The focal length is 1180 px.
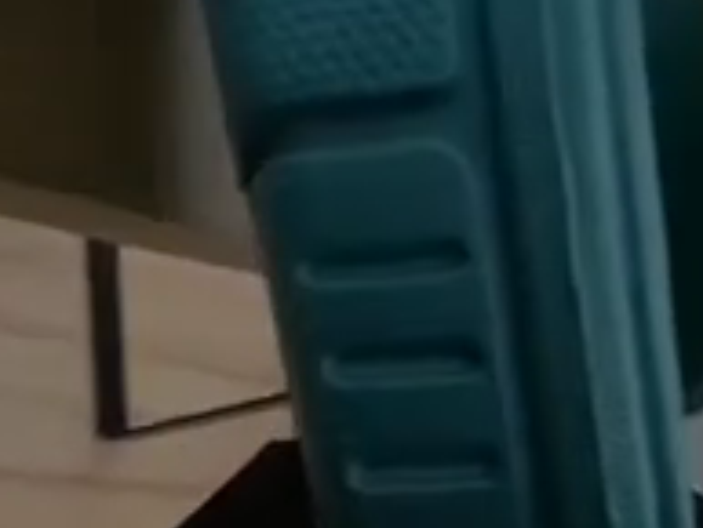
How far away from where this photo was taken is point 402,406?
0.224 feet

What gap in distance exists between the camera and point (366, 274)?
0.066m

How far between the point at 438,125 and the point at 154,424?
304 millimetres

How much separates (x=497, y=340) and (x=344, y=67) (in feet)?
0.057

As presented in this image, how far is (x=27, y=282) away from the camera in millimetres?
330

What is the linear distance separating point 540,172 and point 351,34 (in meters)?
0.012

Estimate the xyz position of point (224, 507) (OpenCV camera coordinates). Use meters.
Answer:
(-0.010, 0.019, 0.089)

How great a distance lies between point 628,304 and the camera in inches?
2.60

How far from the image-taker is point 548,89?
62 mm

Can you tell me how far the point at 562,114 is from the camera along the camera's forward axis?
63 millimetres

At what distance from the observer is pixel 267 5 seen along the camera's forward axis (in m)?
0.063

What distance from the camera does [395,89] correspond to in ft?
0.208

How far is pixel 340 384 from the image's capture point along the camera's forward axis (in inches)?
2.69

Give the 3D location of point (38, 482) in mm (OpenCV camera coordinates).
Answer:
(-85, 59, 315)

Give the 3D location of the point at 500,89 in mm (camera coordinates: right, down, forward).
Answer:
(8, -9, 63)
